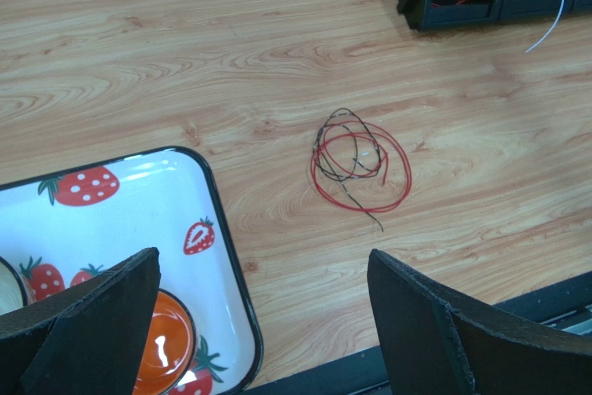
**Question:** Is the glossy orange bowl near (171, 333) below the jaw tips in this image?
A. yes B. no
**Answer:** A

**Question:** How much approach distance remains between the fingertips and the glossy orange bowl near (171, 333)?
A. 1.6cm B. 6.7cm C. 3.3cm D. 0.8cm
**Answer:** C

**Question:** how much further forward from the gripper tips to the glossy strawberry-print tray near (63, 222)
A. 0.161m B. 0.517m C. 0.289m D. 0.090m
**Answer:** A

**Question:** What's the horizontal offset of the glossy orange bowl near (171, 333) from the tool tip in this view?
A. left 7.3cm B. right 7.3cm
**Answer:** A

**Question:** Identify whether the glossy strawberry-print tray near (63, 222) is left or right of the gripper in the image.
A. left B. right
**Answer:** A

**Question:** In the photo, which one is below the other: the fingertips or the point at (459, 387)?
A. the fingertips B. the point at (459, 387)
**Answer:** B

